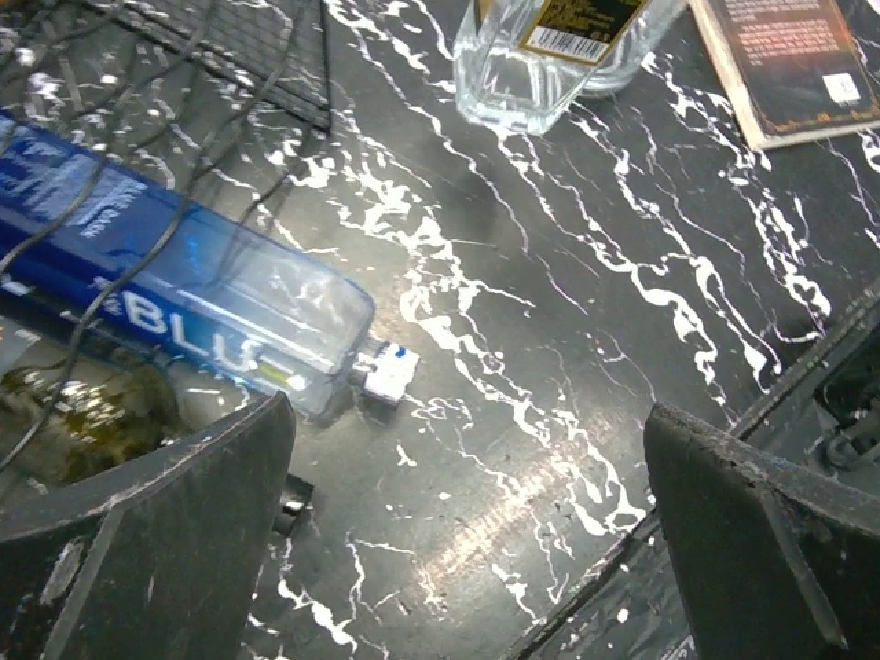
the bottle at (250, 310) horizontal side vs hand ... left
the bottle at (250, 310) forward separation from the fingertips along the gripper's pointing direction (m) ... 0.118
